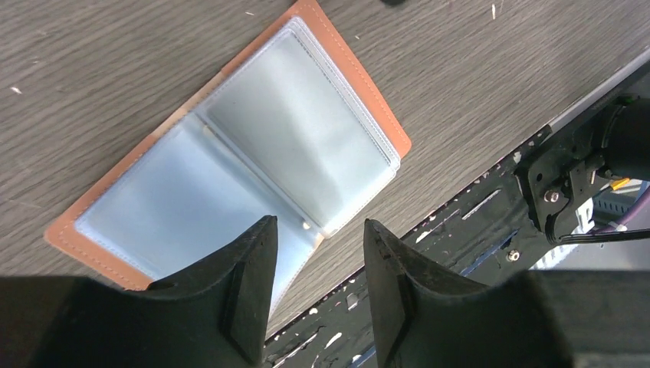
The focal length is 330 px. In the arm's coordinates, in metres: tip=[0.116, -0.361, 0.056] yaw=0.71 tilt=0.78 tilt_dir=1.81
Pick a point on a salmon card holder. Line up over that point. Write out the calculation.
Salmon card holder: pixel (283, 145)
Where the gripper would land: (300, 211)
Error right in the image ~ -0.009 m
Error up in the image ~ 0.034 m
Image right, in the arm's axes = (cos(yaw), sin(yaw)) = (cos(0.71), sin(0.71)) = (0.758, 0.652)
Image up, in the arm's axes = (-sin(yaw), cos(yaw)) = (-0.652, 0.758)
Move = error right * image right + error up * image up = -0.009 * (0.758, 0.652) + 0.034 * (-0.652, 0.758) = (-0.029, 0.020) m
Goal = tip + move = (0.116, -0.361) + (-0.029, 0.020) = (0.087, -0.341) m
Distance to move = sqrt((-0.029)**2 + 0.020**2) = 0.035 m
Already lined up (within 0.02 m)? 0.035 >= 0.02, so no
